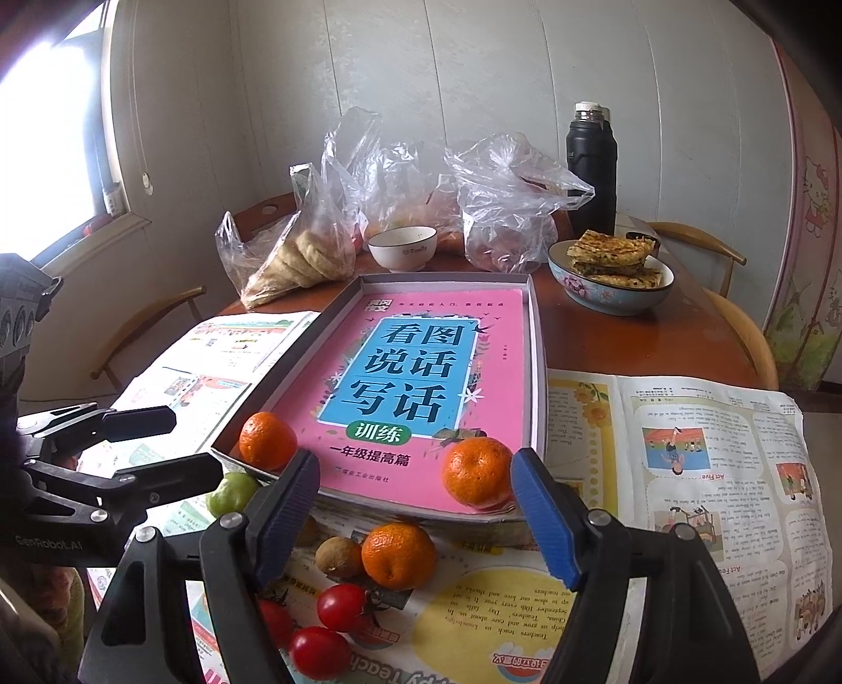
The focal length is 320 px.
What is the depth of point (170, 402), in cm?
31.7
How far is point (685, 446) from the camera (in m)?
0.185
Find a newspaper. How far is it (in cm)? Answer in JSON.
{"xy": [445, 642], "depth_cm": 12.3}
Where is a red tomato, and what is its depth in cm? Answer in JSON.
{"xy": [279, 623], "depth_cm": 11.9}
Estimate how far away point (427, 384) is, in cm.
27.4
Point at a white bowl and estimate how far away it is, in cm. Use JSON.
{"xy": [401, 250], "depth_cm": 46.2}
